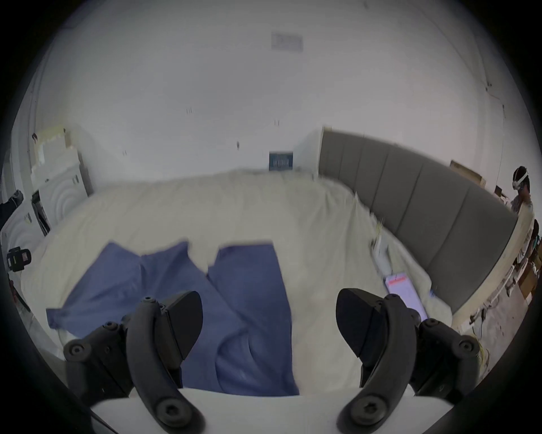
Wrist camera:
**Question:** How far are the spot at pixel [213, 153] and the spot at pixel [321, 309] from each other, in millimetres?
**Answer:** 1121

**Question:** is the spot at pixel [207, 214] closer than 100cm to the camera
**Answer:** Yes

